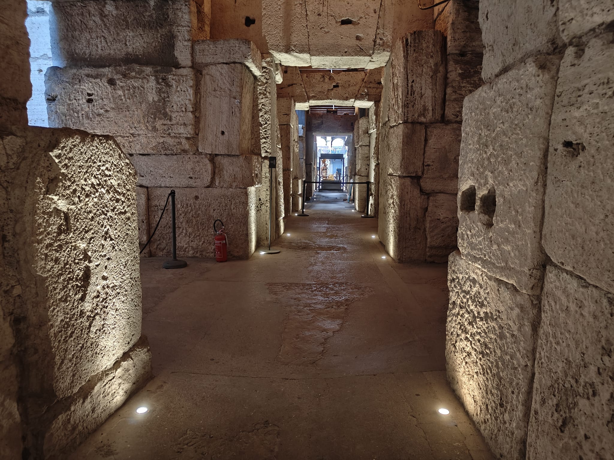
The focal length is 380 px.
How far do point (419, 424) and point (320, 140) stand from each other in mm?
37642

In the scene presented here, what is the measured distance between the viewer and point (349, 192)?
16.2m

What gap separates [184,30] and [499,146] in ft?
15.0

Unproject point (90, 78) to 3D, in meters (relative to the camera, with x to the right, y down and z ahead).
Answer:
(-2.78, -1.96, 4.92)

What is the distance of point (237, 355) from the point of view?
265 cm

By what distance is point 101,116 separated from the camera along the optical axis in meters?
5.03

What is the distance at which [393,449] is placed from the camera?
175 centimetres

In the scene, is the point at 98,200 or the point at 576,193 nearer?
the point at 576,193

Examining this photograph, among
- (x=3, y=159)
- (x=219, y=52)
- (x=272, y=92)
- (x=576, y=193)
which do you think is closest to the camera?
(x=576, y=193)

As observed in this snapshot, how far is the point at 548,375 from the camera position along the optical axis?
1.29 m

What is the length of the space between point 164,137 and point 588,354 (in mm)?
5053

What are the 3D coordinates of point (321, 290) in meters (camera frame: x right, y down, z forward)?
(0.15, 0.64, 4.05)

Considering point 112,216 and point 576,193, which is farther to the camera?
point 112,216

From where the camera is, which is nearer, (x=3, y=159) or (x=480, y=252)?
(x=3, y=159)

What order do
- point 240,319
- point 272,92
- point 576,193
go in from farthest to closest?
point 272,92, point 240,319, point 576,193

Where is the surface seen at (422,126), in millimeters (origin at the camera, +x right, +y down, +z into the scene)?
(1485, -1331, 4902)

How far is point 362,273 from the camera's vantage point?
4.69m

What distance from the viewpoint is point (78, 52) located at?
4930mm

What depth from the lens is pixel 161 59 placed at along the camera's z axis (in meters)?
4.95

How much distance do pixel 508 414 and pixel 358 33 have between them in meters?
5.15

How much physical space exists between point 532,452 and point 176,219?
15.7 feet

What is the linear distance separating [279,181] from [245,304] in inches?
153

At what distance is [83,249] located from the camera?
174 centimetres
